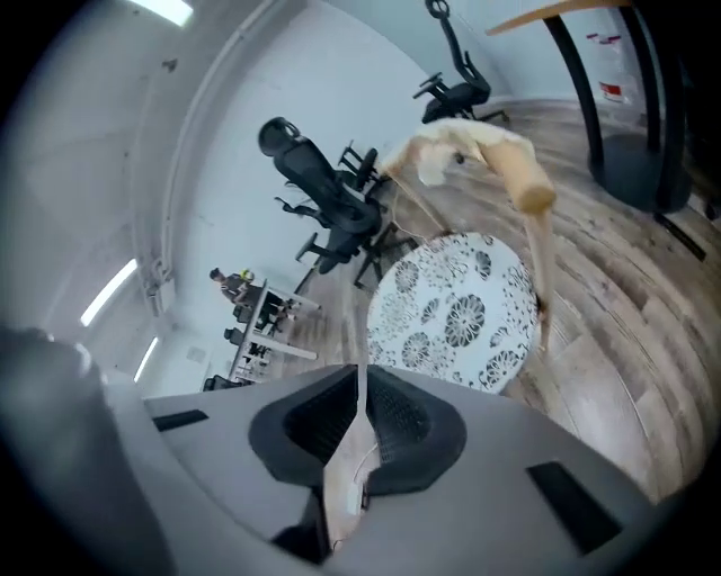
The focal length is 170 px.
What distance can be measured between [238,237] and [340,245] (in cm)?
282.1

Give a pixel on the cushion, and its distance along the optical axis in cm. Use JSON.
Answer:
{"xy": [451, 322], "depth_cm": 33.5}

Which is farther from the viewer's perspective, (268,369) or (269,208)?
(268,369)

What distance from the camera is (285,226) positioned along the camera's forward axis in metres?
2.78

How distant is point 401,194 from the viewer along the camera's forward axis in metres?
1.75

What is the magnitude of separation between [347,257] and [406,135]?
229.2 centimetres

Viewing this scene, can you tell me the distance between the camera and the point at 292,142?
0.71 m

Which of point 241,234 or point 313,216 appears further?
point 241,234

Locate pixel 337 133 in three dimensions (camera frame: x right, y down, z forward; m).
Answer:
(-0.316, -2.045, 1.949)

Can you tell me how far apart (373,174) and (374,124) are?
2.511 feet

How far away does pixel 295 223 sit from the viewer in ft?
9.07

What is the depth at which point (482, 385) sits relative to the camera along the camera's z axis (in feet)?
0.73

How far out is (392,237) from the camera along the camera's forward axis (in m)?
1.49

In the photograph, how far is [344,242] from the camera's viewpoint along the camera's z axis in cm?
104.0

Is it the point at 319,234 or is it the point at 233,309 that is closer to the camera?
the point at 319,234

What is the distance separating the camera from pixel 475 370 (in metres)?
0.24

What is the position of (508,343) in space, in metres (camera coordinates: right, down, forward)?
(0.246, 0.107, 0.221)

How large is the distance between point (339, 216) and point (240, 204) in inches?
102.42
